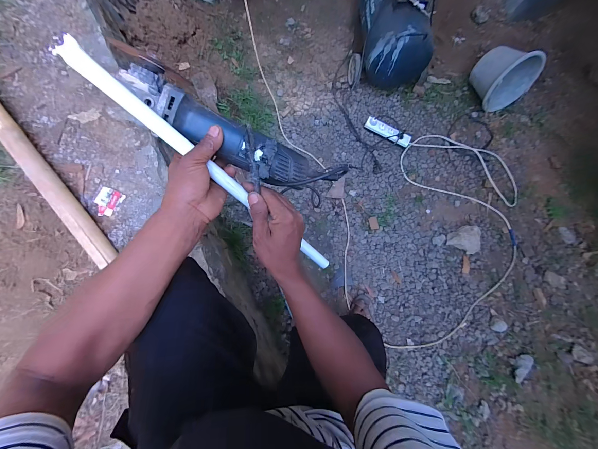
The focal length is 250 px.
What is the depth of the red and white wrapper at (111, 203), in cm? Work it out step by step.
Opposite edges: (115, 189), (98, 216)
Actual span ≈ 9.2 cm
Apparent span = √((115 − 98)² + (216 − 189)²) = 32 px
Depth = focal length × actual span ÷ apparent span = 250 × 9.2 ÷ 32 = 71.9 cm
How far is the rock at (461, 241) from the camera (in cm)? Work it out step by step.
Opposite edges: (446, 240), (481, 240)
Actual span ≈ 16.8 cm
Apparent span = 481 − 446 = 35 px
Depth = focal length × actual span ÷ apparent span = 250 × 16.8 ÷ 35 = 120.0 cm
